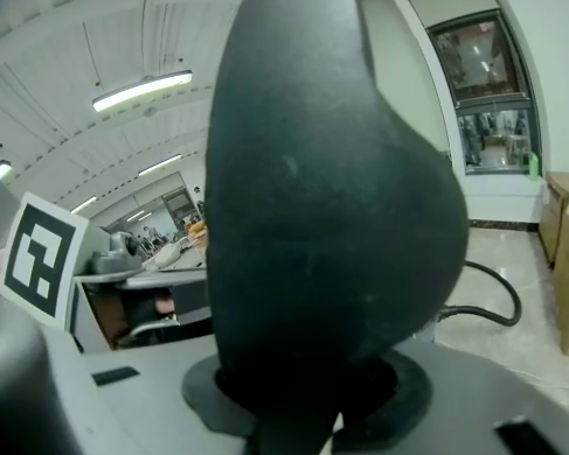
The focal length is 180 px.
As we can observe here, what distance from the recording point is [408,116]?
4.191 ft

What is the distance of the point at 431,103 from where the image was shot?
3.436ft

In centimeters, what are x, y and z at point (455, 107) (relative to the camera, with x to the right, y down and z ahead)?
(142.1, -107.0, 92.5)

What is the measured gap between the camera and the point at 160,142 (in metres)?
3.44

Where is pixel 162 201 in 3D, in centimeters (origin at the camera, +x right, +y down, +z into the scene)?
(-395.2, -85.1, 526.8)

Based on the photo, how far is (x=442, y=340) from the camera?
1.869 ft

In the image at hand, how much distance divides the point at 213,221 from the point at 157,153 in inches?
201.89

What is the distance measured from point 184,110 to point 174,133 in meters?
0.81

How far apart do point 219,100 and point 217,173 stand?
0.03 meters

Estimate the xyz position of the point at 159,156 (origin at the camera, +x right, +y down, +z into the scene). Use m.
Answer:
(-3.190, -1.764, 3.933)

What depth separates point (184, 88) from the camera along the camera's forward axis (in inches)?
86.20

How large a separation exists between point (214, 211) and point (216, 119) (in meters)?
0.03

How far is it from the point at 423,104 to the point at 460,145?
0.51 meters

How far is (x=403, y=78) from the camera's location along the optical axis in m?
1.12

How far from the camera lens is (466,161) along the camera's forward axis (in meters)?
1.06

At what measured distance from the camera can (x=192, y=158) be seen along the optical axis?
16.627ft

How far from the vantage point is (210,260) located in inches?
2.51

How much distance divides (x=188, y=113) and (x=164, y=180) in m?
2.95
